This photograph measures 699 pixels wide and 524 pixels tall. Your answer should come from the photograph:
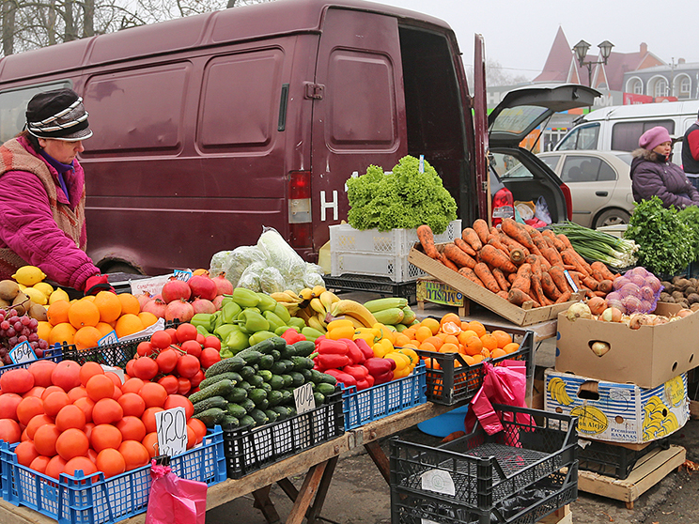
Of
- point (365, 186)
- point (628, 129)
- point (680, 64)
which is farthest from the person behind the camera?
point (680, 64)

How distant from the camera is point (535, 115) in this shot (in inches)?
288

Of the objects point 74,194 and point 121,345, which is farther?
point 74,194

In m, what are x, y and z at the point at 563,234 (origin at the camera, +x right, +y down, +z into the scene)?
(1.56, -0.20, 5.42)

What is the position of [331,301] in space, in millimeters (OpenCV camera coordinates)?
(-92, 200, 3667)

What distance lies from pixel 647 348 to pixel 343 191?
231cm

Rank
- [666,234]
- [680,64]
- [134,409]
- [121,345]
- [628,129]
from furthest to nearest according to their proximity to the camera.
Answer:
[680,64] → [628,129] → [666,234] → [121,345] → [134,409]

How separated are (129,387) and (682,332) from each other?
3103 mm

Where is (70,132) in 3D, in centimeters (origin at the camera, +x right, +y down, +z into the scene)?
(-126, -58, 329)

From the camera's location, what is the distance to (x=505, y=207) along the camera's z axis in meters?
7.49

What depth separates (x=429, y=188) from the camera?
4.65 m

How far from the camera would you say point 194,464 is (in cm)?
221

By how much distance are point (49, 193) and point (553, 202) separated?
6.56m

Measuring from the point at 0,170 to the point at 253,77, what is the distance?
2266 millimetres

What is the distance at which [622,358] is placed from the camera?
398 cm

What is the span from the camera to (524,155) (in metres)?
8.30

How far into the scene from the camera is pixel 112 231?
20.4 feet

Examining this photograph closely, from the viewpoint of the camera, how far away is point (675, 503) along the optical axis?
13.3ft

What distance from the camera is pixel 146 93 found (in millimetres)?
5854

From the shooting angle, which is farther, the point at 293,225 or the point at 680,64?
the point at 680,64

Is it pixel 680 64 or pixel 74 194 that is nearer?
pixel 74 194

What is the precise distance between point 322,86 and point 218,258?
1.37 metres

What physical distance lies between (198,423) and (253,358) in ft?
1.13
